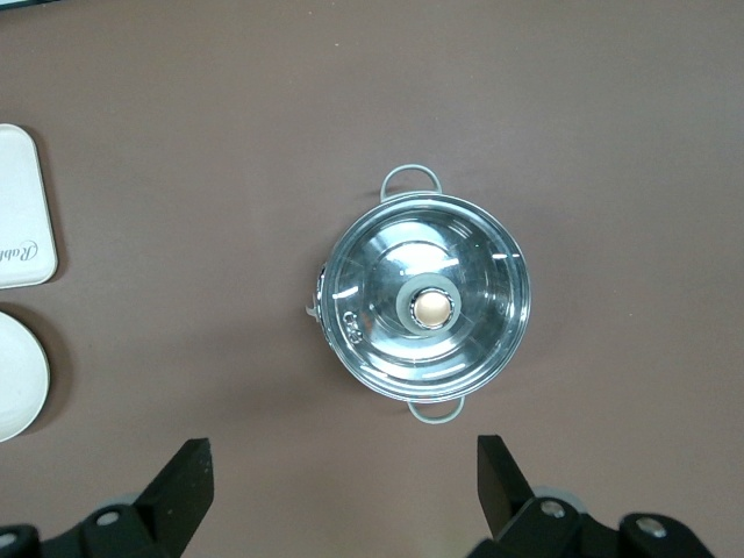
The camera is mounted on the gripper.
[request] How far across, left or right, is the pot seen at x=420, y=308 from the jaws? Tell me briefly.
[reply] 6.0 centimetres to the right, approximately.
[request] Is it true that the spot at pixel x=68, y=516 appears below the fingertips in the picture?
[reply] Yes.
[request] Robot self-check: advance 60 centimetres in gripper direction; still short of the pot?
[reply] no
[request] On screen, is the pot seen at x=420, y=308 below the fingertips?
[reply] No.
